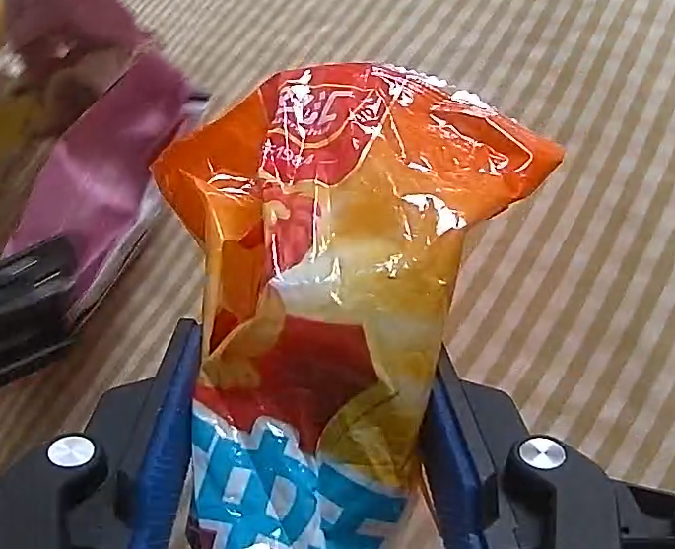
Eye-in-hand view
Pixel x=303, y=107 has a depth from the camera of 5.3 inches.
For pixel x=25, y=75 versus pixel x=365, y=247, closer to the camera is pixel x=365, y=247.
Pixel x=109, y=49 appears at a camera distance of 9.9 inches.
Looking through the camera, pixel x=110, y=16 is about 9.6 inches away.
The depth at pixel x=109, y=162 is 8.9 inches.
The z-distance from the camera to pixel x=494, y=94 is 8.5 inches.
The estimated distance from pixel x=303, y=107 to pixel x=25, y=75 is 8.3 inches.
